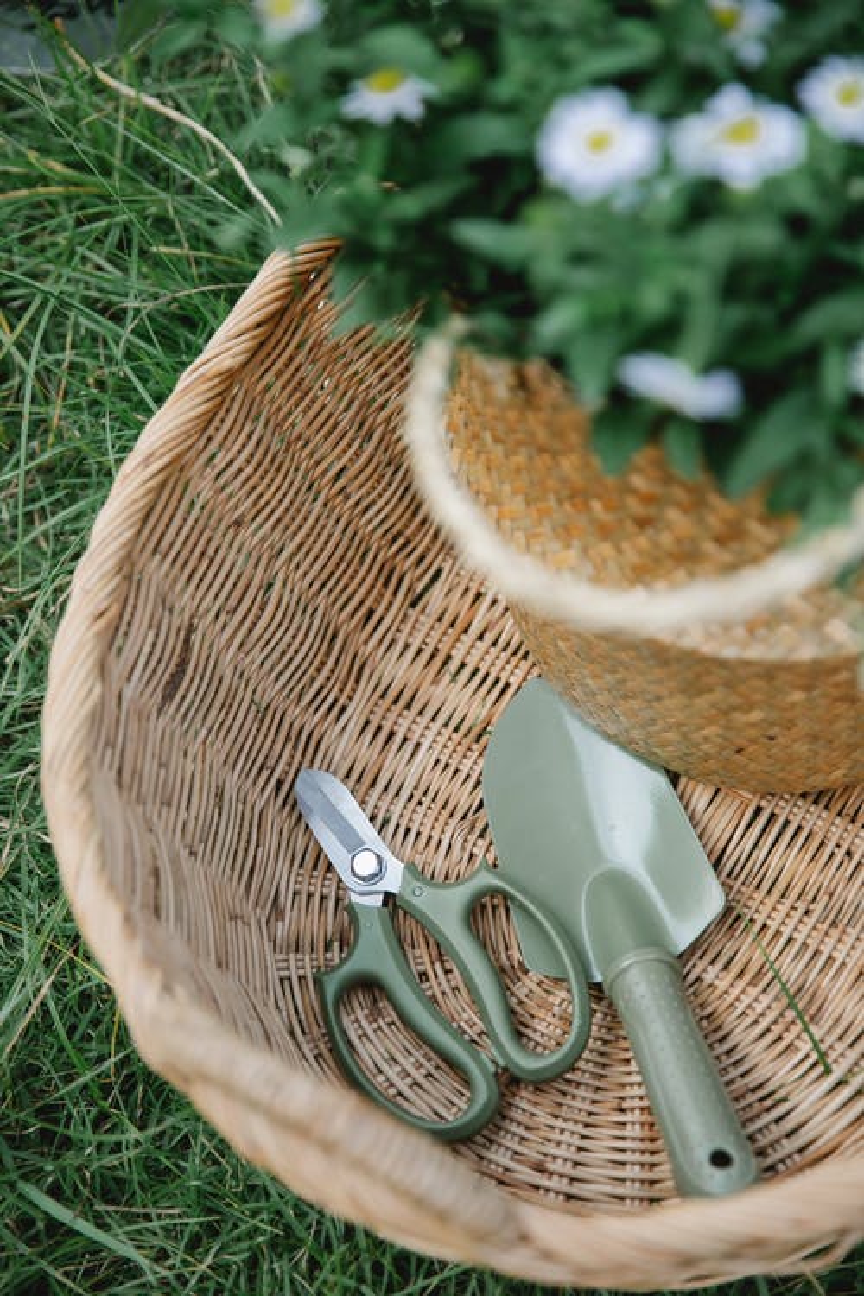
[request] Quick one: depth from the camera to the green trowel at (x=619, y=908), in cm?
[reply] Roughly 93.3 centimetres.
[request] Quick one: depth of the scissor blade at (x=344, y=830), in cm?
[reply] Roughly 98.1 centimetres.
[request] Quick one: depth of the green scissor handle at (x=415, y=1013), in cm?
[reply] Roughly 93.2 centimetres.
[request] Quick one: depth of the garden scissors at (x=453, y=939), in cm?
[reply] Roughly 95.0 centimetres.
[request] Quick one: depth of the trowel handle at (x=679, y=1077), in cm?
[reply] Roughly 86.0 centimetres.
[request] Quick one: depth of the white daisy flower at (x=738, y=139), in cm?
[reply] Roughly 68.2 centimetres.
